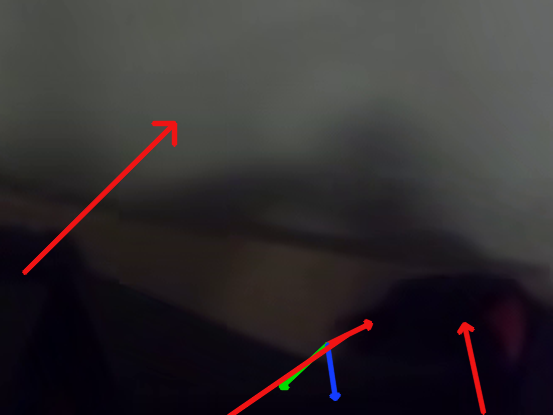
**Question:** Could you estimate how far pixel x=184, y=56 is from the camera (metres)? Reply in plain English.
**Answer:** 0.636 m from the camera.

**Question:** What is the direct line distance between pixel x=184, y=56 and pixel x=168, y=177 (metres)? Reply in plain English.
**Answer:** Roughly 0.173 m.

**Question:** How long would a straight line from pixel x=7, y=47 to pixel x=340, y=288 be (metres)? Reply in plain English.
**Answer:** Roughly 0.502 m in a straight line.

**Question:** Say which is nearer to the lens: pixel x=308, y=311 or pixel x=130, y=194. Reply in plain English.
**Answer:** I'd say pixel x=308, y=311.

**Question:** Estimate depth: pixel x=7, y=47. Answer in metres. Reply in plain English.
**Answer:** Close to 0.659 m.

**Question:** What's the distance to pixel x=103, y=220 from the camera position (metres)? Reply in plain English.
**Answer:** 0.612 m, roughly.

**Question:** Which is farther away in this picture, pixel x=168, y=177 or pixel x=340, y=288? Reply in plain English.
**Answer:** Pixel x=168, y=177, by depth.

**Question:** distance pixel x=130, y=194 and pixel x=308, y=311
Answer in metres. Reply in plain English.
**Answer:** I get 0.343 m.

